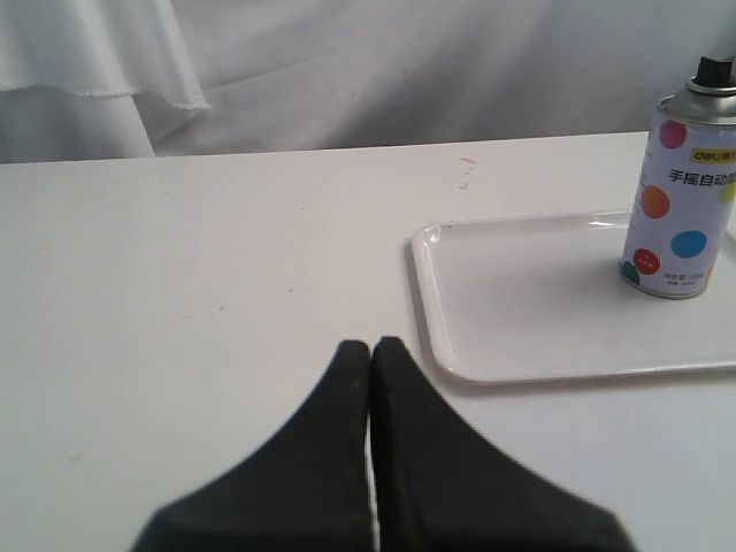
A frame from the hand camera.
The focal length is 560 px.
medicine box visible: 0.
